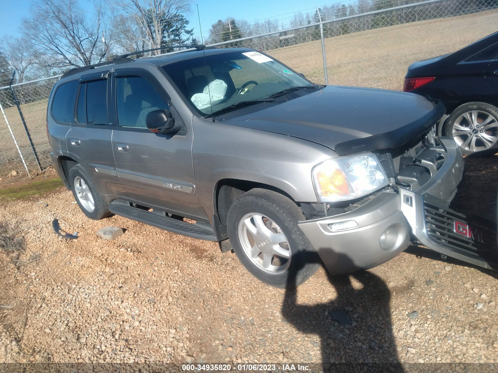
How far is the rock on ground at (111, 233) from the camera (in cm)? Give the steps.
Opposite edges: (96, 233), (123, 233)
True span ≈ 33.6 cm
Apparent span = 123 − 96 = 27 px
Focal length ≈ 390 px
Depth = focal length × true span / apparent span = 390 × 33.6 / 27 = 485.3 cm
